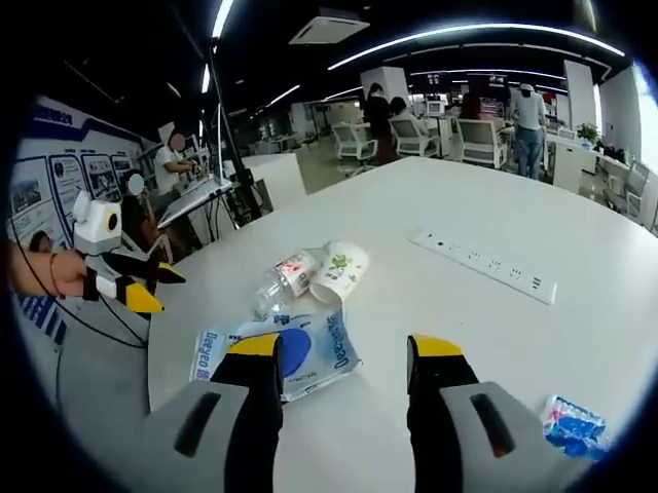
1. Could a parallel gripper set to 22 mm close around the paper cup at pixel column 345, row 262? Yes or no?
No
2. Please tell me whether the power strip or the paper cup at pixel column 345, row 262 is farther from the camera.
The power strip
3. Between the paper cup at pixel column 345, row 262 and the power strip at pixel column 426, row 238, what's the distance (millimetres)?
187 mm
4. Sanity check: how long is the paper cup at pixel column 345, row 262 really (millimetres)?
92 mm
